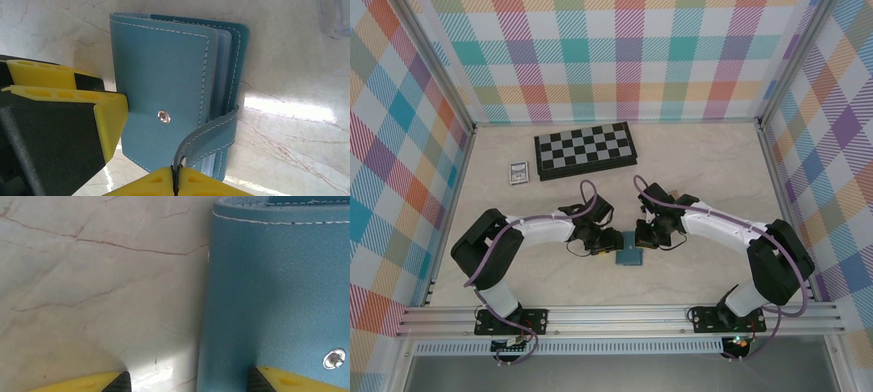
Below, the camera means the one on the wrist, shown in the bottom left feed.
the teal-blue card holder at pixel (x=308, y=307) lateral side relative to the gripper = Right
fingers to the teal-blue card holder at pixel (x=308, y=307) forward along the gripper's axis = 0.6 centimetres
